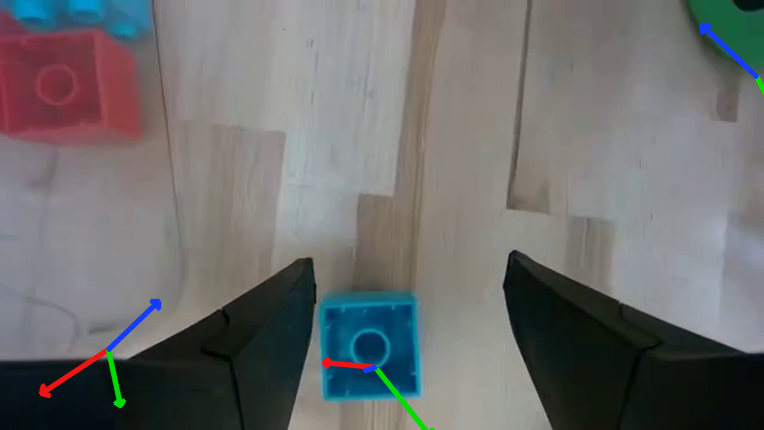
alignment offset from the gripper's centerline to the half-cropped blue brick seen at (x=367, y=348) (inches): left 0.6; down 1.3
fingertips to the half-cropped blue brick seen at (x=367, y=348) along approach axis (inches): 0.4
